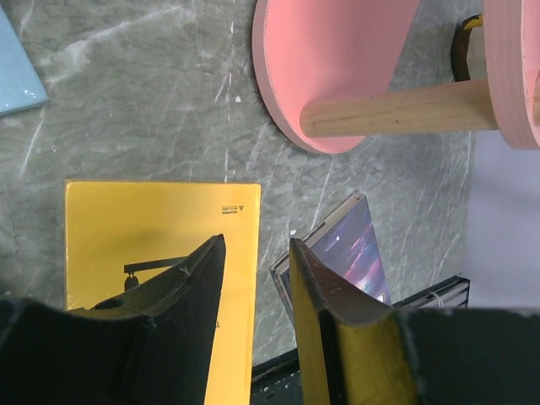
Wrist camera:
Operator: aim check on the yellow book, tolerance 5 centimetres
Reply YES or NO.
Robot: NO.
